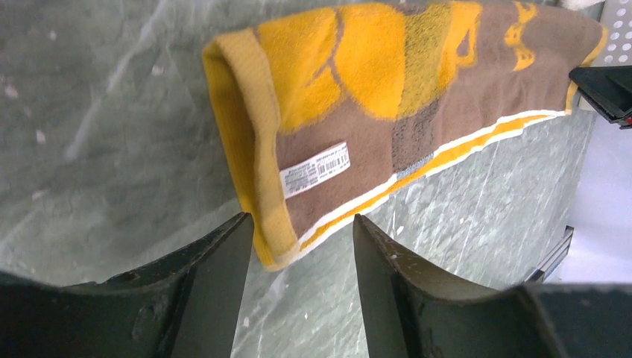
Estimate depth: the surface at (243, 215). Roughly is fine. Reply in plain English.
Somewhere near 13 cm.
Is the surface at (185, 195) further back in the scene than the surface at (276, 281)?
no
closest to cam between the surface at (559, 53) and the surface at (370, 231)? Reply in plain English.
The surface at (370, 231) is closest.
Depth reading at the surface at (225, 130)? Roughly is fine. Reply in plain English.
15 cm, roughly.
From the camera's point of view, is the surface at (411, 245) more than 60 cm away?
no
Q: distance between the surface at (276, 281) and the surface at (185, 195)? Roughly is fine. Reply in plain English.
Just about 8 cm.
